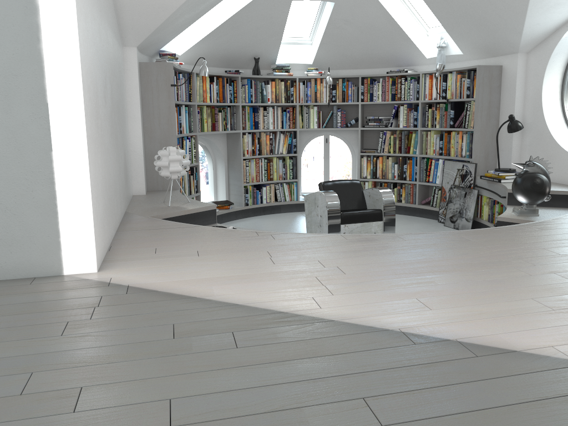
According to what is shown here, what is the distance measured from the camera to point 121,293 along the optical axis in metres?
2.24

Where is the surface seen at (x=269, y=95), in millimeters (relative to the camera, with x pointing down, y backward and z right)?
(-1512, -7207, -215)

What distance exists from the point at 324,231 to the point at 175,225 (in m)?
2.10

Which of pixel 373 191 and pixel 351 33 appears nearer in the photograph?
pixel 373 191

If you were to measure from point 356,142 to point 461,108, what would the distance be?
174 cm

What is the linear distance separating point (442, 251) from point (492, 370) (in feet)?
4.49

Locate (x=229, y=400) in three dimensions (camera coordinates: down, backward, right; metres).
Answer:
(0.57, -1.39, -0.15)

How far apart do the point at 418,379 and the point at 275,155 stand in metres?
6.03

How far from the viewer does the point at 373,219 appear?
17.7 ft

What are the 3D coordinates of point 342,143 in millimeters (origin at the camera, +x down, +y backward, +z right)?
(-3710, -33591, 3998)

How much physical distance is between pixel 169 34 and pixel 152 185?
5.41ft

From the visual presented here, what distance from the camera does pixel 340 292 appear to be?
2220 mm

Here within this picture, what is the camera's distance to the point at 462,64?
6687 mm

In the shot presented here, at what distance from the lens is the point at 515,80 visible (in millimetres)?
5887

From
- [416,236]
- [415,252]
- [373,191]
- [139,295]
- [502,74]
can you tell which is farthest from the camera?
[502,74]

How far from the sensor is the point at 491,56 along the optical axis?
20.4 feet

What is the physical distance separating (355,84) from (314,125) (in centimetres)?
92

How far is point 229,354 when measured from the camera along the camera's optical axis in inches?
65.1

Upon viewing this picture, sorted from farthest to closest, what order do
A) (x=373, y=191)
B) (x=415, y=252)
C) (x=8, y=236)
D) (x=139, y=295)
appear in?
1. (x=373, y=191)
2. (x=415, y=252)
3. (x=8, y=236)
4. (x=139, y=295)

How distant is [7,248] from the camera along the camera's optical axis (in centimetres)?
244

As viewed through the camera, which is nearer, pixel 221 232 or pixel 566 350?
pixel 566 350

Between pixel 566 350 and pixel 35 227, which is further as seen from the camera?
pixel 35 227

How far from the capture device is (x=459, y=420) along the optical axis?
1281 millimetres
